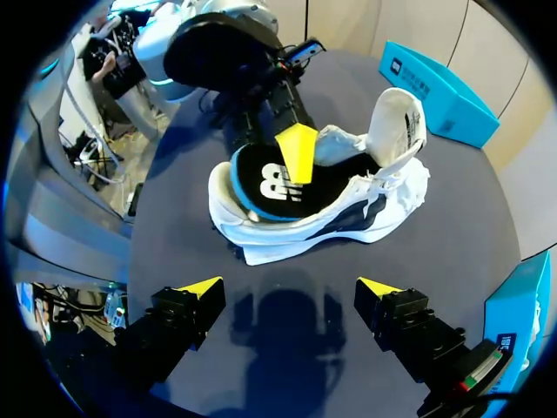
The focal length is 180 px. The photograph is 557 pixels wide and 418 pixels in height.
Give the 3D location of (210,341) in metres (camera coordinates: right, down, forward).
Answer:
(-0.102, 0.162, 0.175)

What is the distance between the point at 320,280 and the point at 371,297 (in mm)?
129

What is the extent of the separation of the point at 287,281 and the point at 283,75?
0.696ft

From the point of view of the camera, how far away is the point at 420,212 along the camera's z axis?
0.242 metres

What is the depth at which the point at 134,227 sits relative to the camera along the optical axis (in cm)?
23.3

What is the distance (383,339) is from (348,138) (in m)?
0.145

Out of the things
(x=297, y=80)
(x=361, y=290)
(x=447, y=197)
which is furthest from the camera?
(x=447, y=197)

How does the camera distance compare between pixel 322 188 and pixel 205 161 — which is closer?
pixel 322 188

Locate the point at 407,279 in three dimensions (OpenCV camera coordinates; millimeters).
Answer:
(162, 89, 203)

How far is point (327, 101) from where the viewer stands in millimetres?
347

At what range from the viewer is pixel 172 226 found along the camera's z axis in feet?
0.770

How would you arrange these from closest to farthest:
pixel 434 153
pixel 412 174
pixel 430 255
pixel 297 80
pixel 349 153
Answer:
pixel 297 80
pixel 349 153
pixel 412 174
pixel 430 255
pixel 434 153

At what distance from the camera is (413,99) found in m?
0.087

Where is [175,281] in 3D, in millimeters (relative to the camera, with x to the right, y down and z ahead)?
(-158, 93, 204)

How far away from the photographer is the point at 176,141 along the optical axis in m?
0.306

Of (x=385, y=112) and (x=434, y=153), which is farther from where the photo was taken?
(x=434, y=153)

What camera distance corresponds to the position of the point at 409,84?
33.9cm

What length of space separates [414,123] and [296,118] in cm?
8.4

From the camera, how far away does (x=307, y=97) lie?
1.157 feet

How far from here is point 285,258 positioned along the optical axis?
21.7 cm

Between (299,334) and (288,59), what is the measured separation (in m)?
0.276

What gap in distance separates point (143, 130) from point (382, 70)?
1657 mm

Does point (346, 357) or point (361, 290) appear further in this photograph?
point (346, 357)
